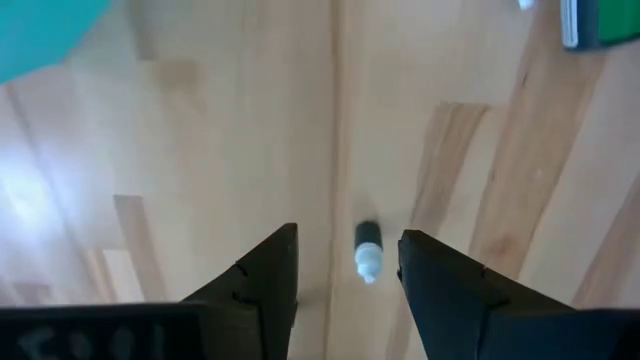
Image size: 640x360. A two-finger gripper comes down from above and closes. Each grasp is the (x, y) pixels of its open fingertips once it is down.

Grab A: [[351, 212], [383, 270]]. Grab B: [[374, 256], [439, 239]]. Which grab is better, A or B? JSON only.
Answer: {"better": "A", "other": "finger_hits_object"}

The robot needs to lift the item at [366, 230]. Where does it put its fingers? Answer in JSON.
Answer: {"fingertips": [[345, 224], [390, 262]]}

